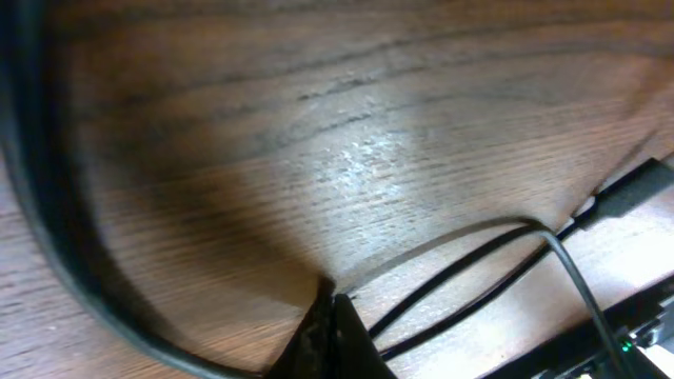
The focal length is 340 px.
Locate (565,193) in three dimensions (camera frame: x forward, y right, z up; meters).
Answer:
(0.118, 0.079, -0.001)

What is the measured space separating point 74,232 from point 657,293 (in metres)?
0.588

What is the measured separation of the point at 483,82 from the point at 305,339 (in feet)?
0.201

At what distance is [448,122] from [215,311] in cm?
6.6

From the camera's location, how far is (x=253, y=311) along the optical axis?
8.4 centimetres

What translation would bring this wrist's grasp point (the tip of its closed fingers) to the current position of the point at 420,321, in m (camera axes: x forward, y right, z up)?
(0.048, 0.036, -0.021)

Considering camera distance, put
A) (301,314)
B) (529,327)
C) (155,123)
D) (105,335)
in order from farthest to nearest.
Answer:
(529,327) → (301,314) → (105,335) → (155,123)

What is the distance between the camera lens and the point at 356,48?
5.1 centimetres

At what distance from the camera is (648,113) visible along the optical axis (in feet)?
0.347

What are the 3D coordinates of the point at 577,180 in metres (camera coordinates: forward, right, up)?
(0.116, 0.082, 0.003)

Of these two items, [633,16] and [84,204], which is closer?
[84,204]

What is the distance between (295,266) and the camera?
7.9 cm

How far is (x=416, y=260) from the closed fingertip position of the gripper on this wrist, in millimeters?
29

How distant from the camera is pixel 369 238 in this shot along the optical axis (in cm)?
8.5

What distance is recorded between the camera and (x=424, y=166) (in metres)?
0.076

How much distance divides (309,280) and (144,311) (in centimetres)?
3.6

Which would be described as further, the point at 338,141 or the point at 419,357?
the point at 419,357

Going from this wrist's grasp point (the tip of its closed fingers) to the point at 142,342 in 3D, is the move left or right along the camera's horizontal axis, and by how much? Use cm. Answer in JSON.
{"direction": "left", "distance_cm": 4.0}

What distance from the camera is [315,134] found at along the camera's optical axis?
0.057 meters

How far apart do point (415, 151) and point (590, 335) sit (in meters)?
0.445

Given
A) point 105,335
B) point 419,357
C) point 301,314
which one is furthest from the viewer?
point 419,357

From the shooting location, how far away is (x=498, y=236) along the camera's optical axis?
4.65 inches

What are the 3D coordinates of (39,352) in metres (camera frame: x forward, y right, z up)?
(0.063, -0.055, -0.030)

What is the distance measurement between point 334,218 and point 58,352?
0.059 m

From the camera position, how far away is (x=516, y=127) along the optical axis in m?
0.081

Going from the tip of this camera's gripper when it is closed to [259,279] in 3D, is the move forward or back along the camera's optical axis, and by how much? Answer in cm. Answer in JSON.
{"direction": "back", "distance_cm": 1.8}
